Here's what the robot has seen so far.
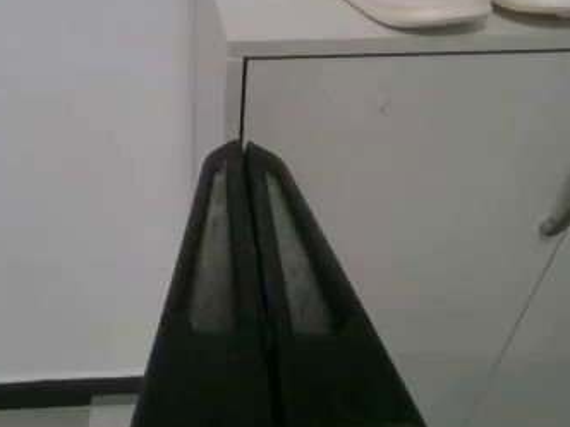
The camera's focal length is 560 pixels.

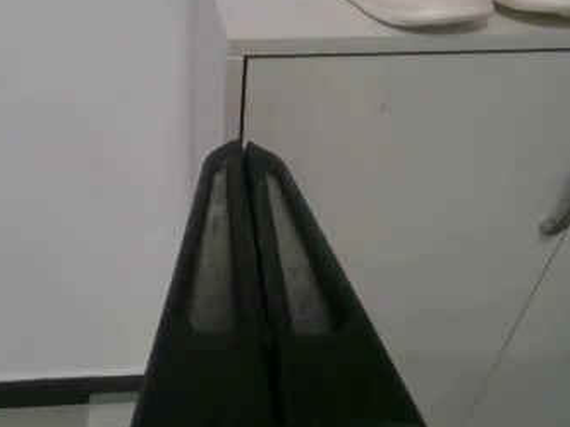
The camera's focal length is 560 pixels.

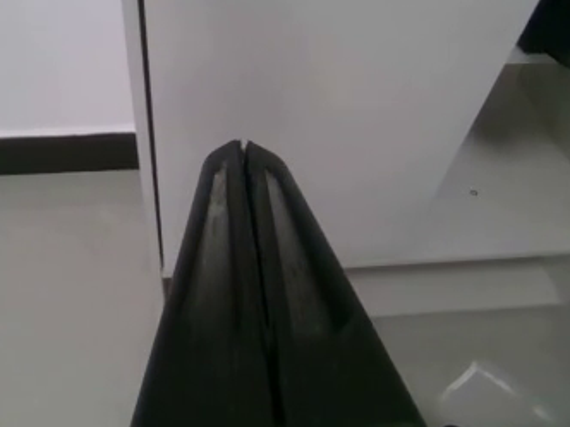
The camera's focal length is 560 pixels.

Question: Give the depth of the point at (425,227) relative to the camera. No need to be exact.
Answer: It's roughly 68 centimeters from the lens.

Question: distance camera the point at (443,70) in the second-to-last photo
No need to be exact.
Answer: I'd say 36 centimeters.

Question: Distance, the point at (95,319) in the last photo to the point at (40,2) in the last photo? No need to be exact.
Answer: It comes to 40 centimeters.

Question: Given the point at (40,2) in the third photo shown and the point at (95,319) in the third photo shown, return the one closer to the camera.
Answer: Going with the point at (40,2) in the third photo shown.

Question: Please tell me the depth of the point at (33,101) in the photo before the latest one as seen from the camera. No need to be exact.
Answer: Approximately 62 centimeters.

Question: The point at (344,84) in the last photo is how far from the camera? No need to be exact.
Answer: Roughly 42 centimeters from the viewpoint.

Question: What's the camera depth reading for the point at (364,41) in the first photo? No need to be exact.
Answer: It's roughly 34 centimeters from the lens.

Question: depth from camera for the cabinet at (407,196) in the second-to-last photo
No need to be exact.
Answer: 42 centimeters.

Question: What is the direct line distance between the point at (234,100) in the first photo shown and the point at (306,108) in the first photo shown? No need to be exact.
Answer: approx 5 centimeters

